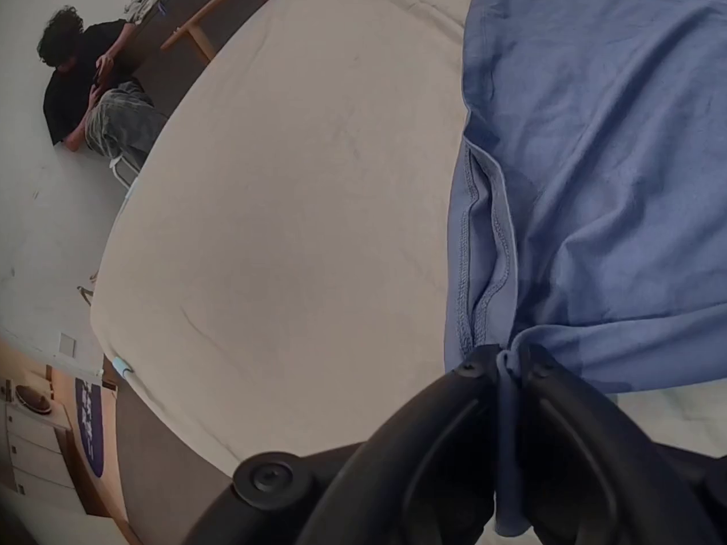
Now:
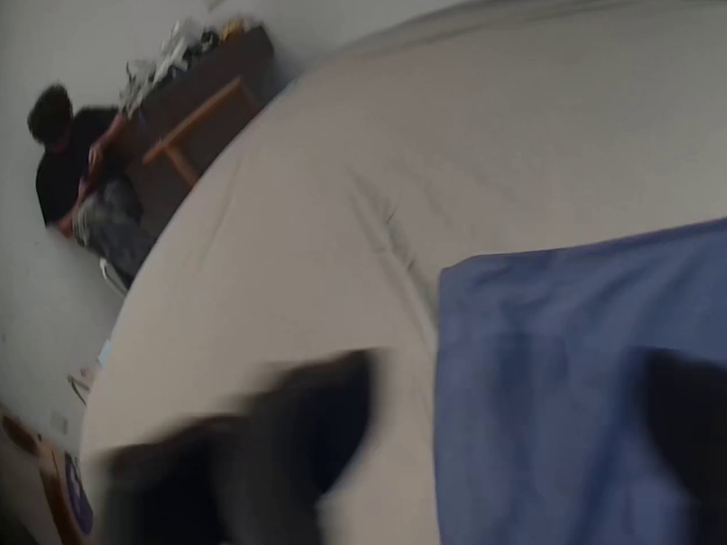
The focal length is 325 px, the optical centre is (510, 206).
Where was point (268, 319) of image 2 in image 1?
[322, 55]
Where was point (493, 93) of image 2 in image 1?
out of view
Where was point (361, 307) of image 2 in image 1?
[397, 28]
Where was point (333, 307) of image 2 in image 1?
[376, 33]
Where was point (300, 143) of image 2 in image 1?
out of view
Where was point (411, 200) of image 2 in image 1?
out of view
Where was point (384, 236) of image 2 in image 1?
[412, 2]
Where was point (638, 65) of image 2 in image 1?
out of view
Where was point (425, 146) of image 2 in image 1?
out of view
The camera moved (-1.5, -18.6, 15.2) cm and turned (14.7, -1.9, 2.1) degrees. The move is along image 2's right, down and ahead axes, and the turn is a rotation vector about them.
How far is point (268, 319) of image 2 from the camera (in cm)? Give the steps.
Same point in image 1: (322, 55)
Lens distortion: too large to triangulate
Depth by eye ≈ 22.1 cm
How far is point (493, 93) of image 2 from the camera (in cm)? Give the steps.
Same point in image 1: out of view, so can't triangulate
Depth by eye ≈ 39.9 cm
